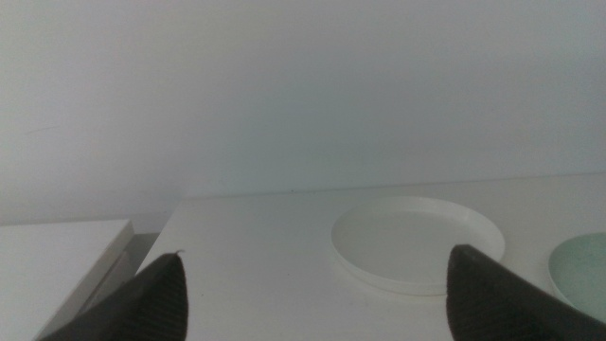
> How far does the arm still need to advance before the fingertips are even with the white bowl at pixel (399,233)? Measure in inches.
13.6 in.
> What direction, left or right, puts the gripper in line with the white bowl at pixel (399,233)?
Right.
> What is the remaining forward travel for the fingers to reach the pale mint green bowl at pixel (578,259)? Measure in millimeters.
265 mm.
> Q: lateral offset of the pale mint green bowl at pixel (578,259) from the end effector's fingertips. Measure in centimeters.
Right by 27.3 cm.
